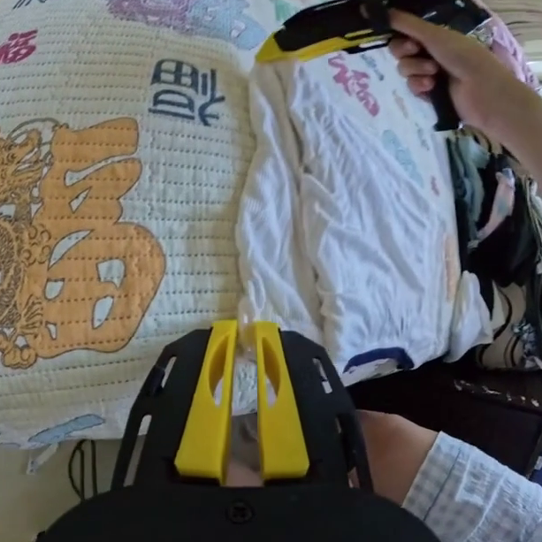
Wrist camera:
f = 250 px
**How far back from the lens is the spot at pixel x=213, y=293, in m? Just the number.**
0.149

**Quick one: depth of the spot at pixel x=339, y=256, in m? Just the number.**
0.205

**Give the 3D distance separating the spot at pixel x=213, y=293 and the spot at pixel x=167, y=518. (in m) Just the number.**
0.124

